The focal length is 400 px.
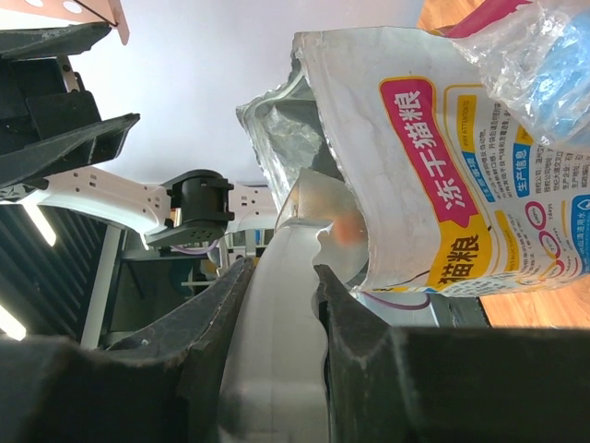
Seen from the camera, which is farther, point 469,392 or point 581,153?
point 581,153

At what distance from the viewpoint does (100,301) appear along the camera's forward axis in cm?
412.5

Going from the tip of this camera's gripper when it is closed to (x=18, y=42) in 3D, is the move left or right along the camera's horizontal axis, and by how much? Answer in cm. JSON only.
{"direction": "left", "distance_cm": 18.7}

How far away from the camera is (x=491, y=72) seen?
0.505ft

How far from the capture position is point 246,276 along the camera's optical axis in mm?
131

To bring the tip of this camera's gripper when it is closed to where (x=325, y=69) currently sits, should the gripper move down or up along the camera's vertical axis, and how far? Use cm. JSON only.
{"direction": "up", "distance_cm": 9.5}

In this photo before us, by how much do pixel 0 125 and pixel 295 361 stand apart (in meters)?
0.32

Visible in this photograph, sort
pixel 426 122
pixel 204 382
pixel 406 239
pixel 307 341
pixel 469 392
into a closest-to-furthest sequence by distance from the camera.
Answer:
pixel 469 392, pixel 204 382, pixel 307 341, pixel 406 239, pixel 426 122

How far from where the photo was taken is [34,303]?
333.6 cm

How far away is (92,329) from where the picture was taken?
399.5cm

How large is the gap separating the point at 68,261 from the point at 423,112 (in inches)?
168.33

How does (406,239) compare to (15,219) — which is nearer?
(406,239)

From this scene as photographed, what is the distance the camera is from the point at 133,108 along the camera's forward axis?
0.81 m

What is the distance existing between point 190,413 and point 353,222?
13.4 cm

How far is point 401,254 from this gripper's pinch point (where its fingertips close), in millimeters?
69

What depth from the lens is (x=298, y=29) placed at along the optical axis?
72.0 centimetres

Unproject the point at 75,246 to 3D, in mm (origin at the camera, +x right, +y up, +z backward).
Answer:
(-2182, -252, -3932)

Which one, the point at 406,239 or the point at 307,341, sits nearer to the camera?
the point at 307,341

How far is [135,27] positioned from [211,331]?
29.29 inches

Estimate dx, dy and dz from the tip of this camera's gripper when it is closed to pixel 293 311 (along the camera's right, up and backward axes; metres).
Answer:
(0.004, -0.008, 0.038)

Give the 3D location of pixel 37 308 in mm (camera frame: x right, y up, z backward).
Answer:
(-2196, -743, -3373)

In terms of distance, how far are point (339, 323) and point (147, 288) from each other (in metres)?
4.87

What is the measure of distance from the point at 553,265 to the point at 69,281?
434.8cm

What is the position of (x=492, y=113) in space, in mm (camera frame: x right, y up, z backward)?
(109, 60, -215)

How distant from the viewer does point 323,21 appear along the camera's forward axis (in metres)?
0.72

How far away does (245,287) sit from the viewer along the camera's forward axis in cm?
12.7

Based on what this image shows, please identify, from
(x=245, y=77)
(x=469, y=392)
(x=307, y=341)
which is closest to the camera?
(x=469, y=392)
